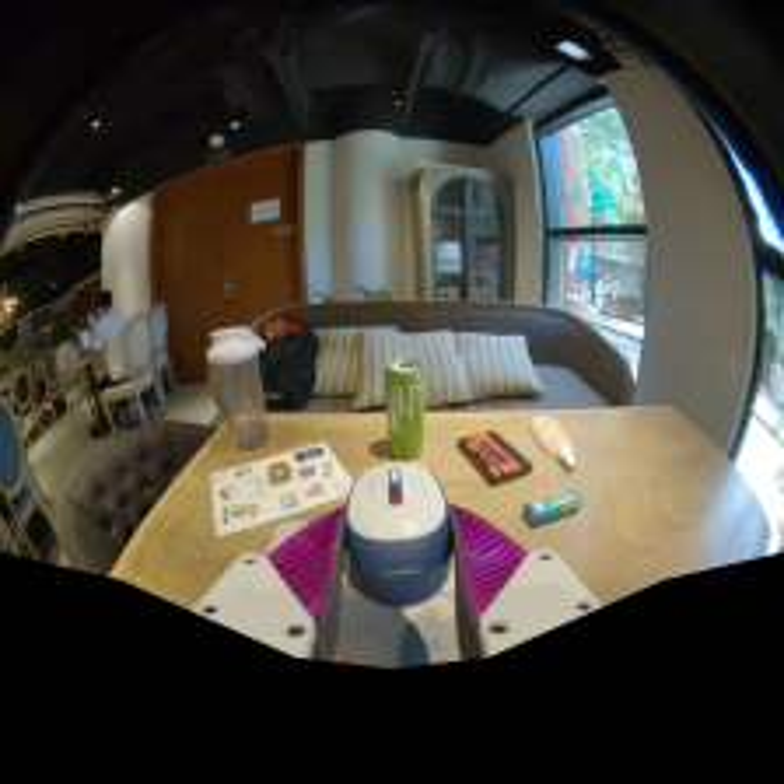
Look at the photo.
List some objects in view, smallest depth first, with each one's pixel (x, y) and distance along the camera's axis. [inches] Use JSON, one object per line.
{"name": "teal battery", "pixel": [540, 512], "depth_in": 13.3}
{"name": "green can", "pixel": [404, 383], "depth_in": 17.6}
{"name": "white sticker sheet", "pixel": [295, 481], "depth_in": 17.6}
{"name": "clear plastic shaker bottle", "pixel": [232, 362], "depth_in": 17.8}
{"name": "black and red case", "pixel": [491, 456], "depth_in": 18.3}
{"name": "striped pillow", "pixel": [446, 379], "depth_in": 48.0}
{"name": "striped pillow", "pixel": [495, 365], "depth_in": 49.6}
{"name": "gray sofa", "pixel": [579, 369], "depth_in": 51.0}
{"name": "black backpack", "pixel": [288, 358], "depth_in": 53.0}
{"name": "striped pillow", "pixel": [337, 348], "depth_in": 56.5}
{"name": "white chair", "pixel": [138, 337], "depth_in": 72.3}
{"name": "glass door cabinet", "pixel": [463, 229], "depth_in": 92.8}
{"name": "white chair", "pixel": [159, 320], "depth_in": 93.0}

